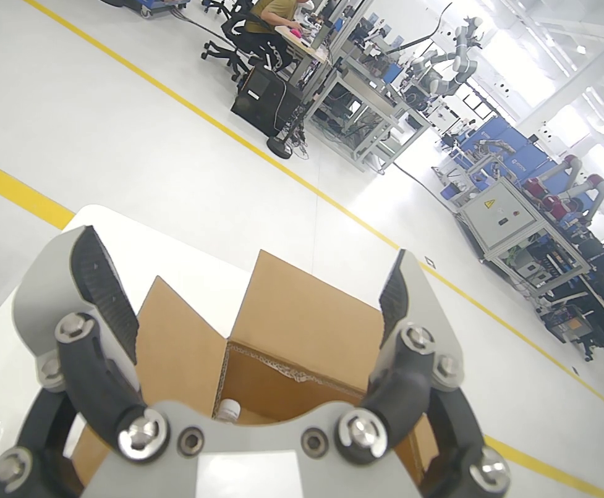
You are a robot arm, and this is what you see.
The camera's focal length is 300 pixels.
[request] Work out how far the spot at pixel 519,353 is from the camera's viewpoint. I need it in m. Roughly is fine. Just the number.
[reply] 3.2
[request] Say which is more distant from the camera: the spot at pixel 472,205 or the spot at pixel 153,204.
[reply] spot at pixel 472,205
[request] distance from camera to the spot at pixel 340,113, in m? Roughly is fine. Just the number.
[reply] 4.1
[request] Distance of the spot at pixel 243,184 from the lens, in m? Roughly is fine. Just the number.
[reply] 2.0
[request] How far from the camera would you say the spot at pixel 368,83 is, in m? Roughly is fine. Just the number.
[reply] 3.4
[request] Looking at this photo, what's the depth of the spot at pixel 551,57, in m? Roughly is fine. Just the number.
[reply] 6.0
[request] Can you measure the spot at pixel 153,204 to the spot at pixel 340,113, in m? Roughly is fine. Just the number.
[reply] 3.4
